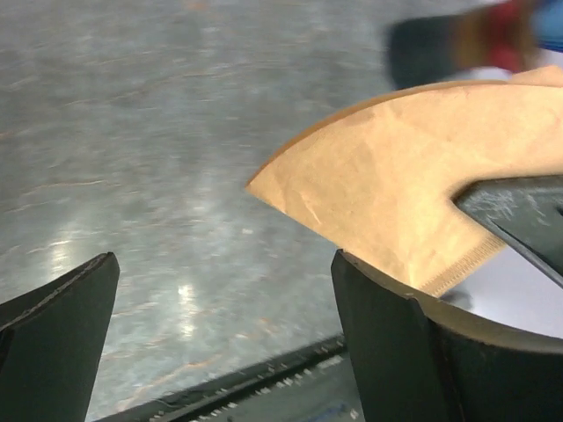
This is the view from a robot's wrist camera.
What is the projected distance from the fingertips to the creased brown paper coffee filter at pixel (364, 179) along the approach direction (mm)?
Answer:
36 mm.
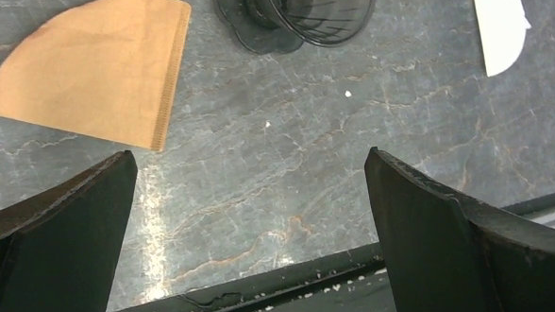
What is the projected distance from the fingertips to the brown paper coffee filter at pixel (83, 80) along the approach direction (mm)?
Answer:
110 mm.
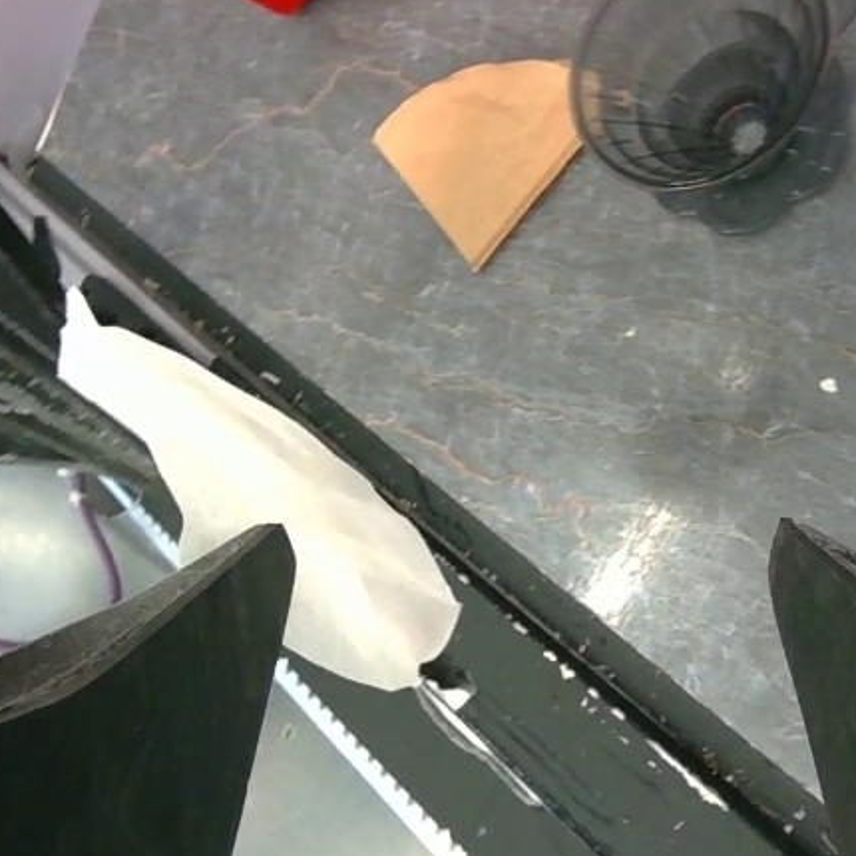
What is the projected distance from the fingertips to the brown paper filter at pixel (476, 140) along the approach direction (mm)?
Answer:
343 mm.
